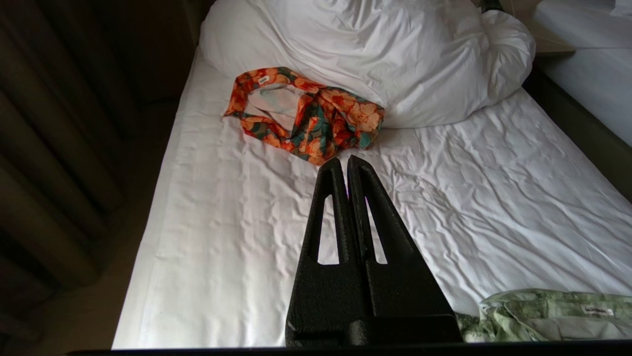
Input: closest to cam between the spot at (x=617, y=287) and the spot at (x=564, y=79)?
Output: spot at (x=617, y=287)
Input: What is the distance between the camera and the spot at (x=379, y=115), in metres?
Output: 0.831
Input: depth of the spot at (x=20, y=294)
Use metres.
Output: 1.034
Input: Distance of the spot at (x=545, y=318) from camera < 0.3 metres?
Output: no
